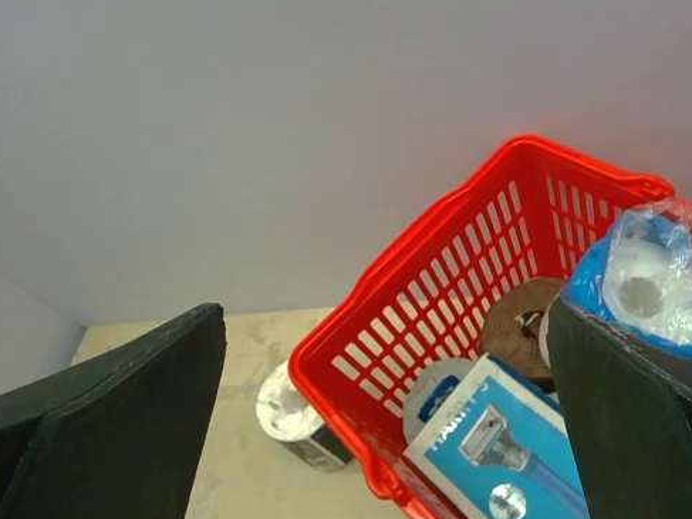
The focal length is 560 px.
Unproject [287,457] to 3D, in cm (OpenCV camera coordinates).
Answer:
(-7.1, 24.4, 70.2)

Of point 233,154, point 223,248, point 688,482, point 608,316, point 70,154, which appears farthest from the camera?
point 223,248

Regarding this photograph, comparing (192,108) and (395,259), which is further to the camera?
(192,108)

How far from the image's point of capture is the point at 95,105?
0.600 meters

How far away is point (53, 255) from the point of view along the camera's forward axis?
2.791 ft

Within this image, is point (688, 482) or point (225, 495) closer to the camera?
point (688, 482)

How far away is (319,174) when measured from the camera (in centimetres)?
61.6

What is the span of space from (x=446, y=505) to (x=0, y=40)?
597 millimetres

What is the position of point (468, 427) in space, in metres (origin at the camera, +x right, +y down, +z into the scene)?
(0.106, 0.145, 0.480)

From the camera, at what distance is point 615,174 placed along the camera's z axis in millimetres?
454

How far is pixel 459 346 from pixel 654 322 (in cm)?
21.9

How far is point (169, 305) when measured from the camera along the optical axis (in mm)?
906

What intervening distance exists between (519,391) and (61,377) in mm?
431

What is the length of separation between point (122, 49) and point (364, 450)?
0.424m

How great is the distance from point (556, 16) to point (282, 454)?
1.882 ft

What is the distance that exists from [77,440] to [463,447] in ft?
1.427

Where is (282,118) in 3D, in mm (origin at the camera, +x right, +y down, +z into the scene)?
(-64, -141, 564)

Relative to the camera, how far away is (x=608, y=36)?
0.425 m

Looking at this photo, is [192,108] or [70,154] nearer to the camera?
[192,108]

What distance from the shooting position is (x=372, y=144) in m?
0.566

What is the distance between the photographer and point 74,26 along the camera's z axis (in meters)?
0.527

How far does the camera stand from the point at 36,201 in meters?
0.753

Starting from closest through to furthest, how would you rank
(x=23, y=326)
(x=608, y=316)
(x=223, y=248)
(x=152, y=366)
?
(x=152, y=366) < (x=608, y=316) < (x=223, y=248) < (x=23, y=326)
